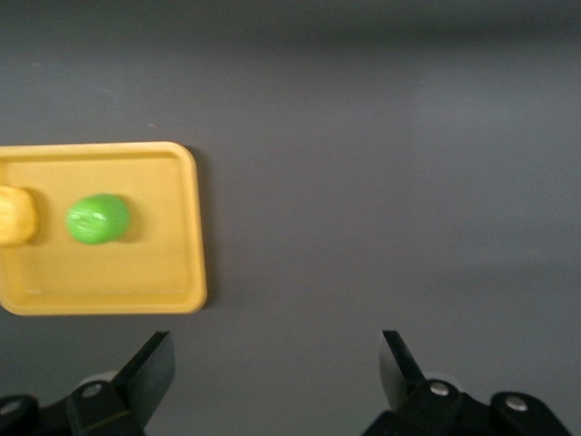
Operator: depth from camera for pixel x=77, y=24
[centimeters]
Robot: 49.0
Operator: Report the depth value at pixel x=343, y=233. [centimeters]
Robot: 54.7
Operator: is pixel x=354, y=144 further away than 20 centimetres from cam
Reply YES or NO.
Robot: YES.
Operator: How far is it from pixel x=354, y=144 over to pixel x=263, y=164? [centimeters]
Robot: 13.8
Operator: camera to pixel x=177, y=346 distance pls
[centimeters]
Robot: 58.7
Operator: Give me the direct distance from pixel x=177, y=346 to pixel x=343, y=233. [centimeters]
Robot: 33.5
Operator: Could you estimate how far pixel x=429, y=17 is from the camera? [centimeters]
Robot: 48.5
Operator: distance camera pixel x=263, y=164
[centimeters]
Robot: 52.7
